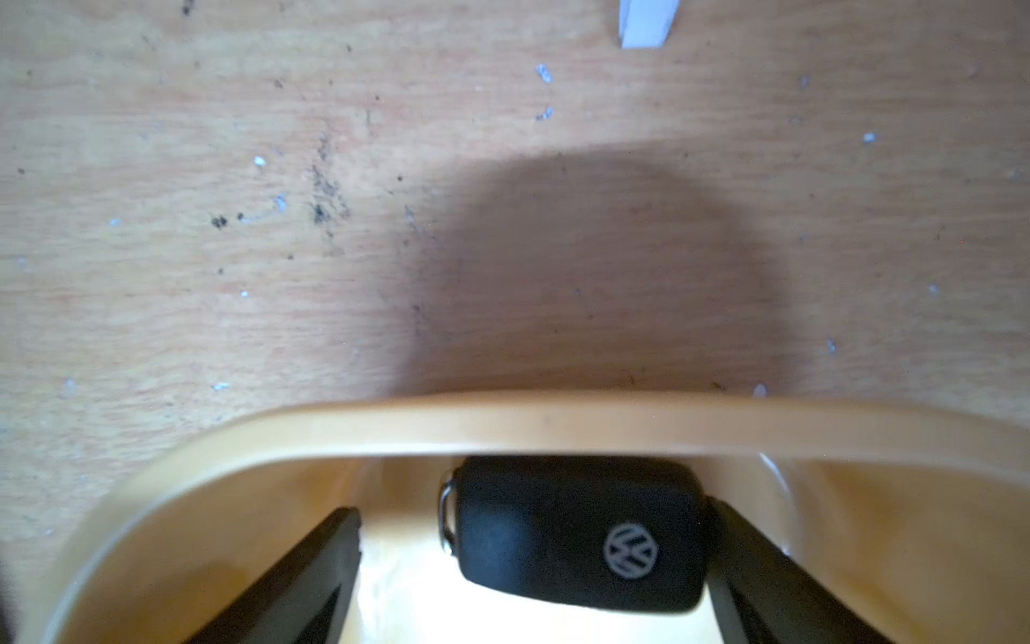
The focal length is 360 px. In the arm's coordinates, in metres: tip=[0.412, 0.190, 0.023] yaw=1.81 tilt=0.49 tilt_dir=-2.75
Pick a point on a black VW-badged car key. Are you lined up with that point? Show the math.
Black VW-badged car key: pixel (580, 535)
Where the gripper would land: (523, 524)
Error right in the picture ≈ 0.014 m
Error up in the picture ≈ 0.004 m
Picture right, in the arm's axes = (cos(yaw), sin(yaw)) = (cos(1.81), sin(1.81)) = (-0.237, 0.972)
Picture up, in the arm's axes = (-sin(yaw), cos(yaw)) = (-0.972, -0.237)
Move = error right · picture right + error up · picture up = 0.014 · (-0.237, 0.972) + 0.004 · (-0.972, -0.237) = (-0.007, 0.013) m
Goal = tip + move = (0.412, 0.190) + (-0.007, 0.013) = (0.405, 0.203) m
Distance to move = √((-0.007)² + 0.013²) = 0.015 m
Lined up (within 0.02 m)? 0.015 < 0.02, so yes
